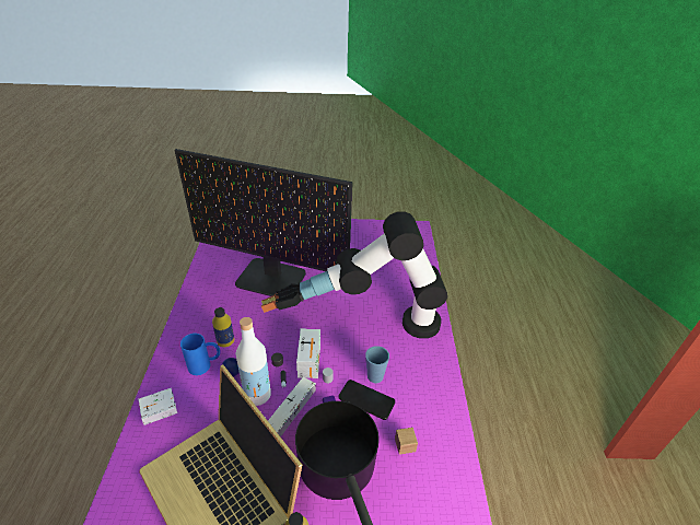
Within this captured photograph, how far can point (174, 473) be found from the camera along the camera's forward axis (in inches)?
45.65

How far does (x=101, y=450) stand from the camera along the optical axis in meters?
2.031

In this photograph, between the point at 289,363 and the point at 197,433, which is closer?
the point at 197,433

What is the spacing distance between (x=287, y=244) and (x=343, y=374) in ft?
1.551

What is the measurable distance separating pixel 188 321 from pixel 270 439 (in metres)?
0.650

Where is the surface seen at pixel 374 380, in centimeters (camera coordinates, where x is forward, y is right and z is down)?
(138.2, 7.1, 34.0)

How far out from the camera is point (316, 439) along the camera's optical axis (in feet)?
4.097

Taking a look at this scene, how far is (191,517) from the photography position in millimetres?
1082

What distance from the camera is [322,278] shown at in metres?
1.402

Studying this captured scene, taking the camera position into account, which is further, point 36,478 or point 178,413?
point 36,478

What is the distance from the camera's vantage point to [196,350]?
4.362 feet

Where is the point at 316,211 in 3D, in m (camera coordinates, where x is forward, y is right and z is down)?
(1.468, -0.103, -0.158)

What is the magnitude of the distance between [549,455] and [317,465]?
1340 mm

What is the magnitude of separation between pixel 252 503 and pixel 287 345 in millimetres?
491

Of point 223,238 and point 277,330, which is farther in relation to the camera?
point 223,238

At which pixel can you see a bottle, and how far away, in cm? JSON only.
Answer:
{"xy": [222, 328], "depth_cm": 142.6}

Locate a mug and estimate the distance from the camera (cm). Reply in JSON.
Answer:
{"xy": [197, 357], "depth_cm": 134.7}

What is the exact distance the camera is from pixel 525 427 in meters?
2.182

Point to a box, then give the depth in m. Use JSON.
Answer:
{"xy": [308, 353], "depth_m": 1.374}

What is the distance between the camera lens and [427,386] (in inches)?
54.77
